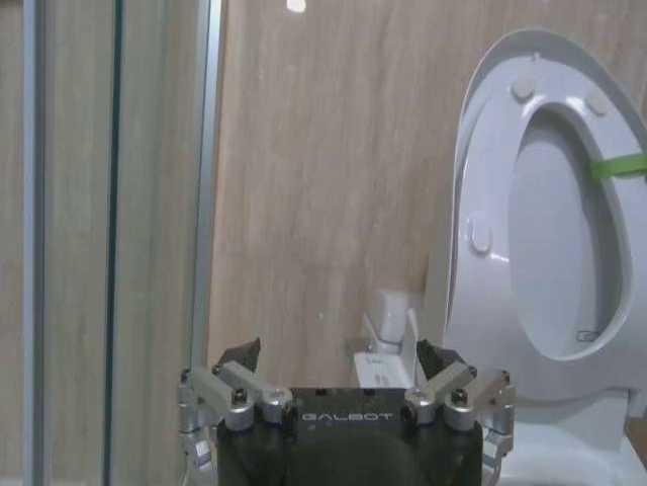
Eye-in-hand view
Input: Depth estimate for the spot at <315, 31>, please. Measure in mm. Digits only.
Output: 742
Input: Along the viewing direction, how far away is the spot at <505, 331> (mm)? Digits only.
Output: 474
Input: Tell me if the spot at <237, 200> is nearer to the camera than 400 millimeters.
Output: nope
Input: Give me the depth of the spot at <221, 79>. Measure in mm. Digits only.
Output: 731
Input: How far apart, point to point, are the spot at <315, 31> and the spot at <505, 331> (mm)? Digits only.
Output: 601
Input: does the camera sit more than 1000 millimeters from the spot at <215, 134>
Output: nope
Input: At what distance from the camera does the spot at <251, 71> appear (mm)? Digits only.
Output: 737
